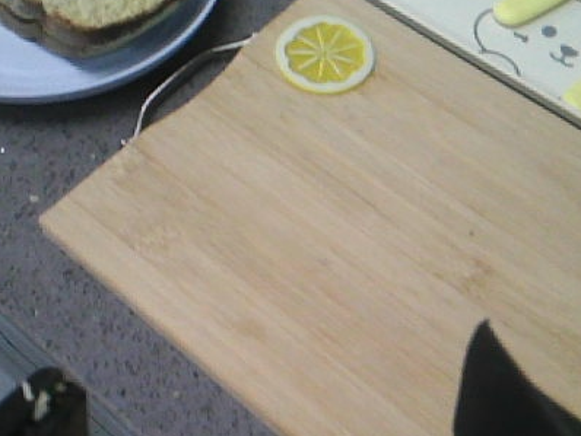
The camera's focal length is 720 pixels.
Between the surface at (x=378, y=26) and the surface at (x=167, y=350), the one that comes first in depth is the surface at (x=167, y=350).
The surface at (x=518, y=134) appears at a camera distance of 16 inches.
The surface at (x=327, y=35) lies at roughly 17 inches from the camera.
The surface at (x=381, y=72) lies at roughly 16 inches from the camera.
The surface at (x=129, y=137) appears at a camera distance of 16 inches.
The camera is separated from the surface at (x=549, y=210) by 15 inches.
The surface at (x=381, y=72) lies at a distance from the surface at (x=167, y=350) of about 8 inches.
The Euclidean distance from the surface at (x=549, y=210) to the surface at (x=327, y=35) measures 6 inches.
